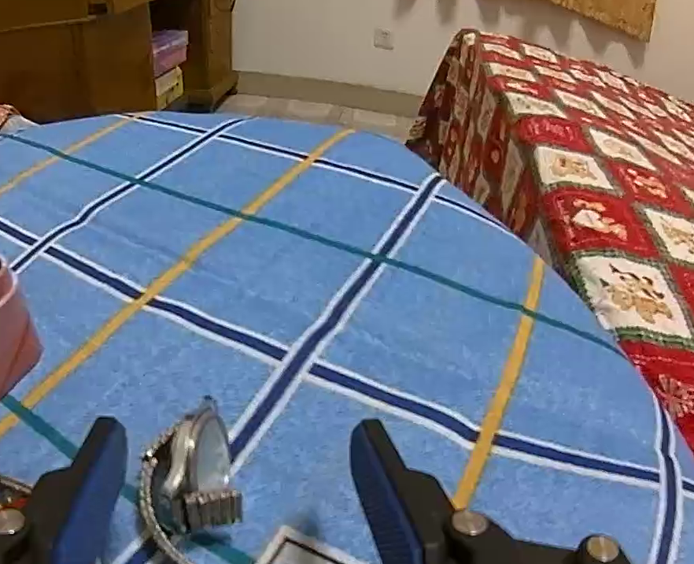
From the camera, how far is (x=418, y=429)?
167 mm

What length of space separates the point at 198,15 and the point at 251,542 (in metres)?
1.828

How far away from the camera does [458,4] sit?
1759 mm

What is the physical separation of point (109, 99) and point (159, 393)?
1.143 m

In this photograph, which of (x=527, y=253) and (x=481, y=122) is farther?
(x=481, y=122)

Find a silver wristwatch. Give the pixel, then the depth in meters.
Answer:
(196,465), 0.124 meters

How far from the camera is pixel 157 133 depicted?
0.324 m

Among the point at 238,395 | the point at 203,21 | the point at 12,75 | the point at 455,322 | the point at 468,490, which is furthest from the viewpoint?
the point at 203,21

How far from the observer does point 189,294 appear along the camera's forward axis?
20.6 centimetres

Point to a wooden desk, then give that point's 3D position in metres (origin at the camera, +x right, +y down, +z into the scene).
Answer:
(74, 28), at (-0.578, -0.593, 0.856)

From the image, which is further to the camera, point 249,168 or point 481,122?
point 481,122

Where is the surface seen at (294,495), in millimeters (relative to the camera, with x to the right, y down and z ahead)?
(-15, 69, 144)

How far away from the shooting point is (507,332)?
208 mm

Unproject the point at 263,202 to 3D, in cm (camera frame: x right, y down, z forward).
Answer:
(-4.6, -4.5, 26.7)

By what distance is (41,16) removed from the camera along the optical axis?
832 millimetres

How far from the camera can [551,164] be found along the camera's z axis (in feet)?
1.435

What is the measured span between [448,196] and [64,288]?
0.739ft

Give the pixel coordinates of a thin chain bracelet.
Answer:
(177, 558)

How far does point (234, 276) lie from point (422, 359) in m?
0.093

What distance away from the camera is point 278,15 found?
1865mm
